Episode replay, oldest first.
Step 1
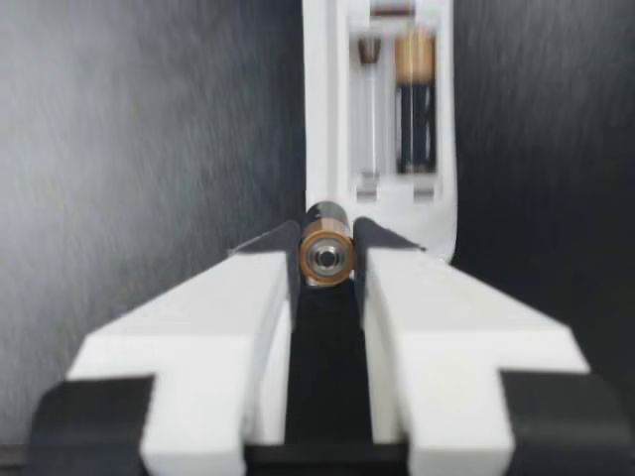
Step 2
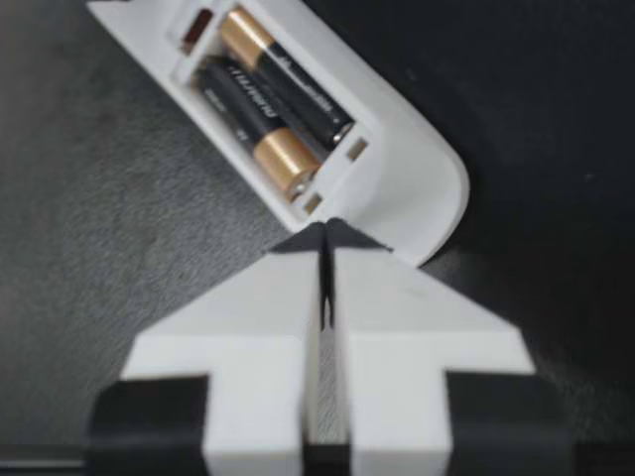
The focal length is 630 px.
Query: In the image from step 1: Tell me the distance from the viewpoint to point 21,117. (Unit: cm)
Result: 24.5
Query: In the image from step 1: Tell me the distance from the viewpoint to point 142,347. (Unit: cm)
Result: 6.7
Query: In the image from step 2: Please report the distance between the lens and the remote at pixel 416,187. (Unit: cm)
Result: 16.3
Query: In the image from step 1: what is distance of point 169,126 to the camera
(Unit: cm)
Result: 24.4
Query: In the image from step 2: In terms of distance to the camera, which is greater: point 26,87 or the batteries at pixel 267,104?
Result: point 26,87
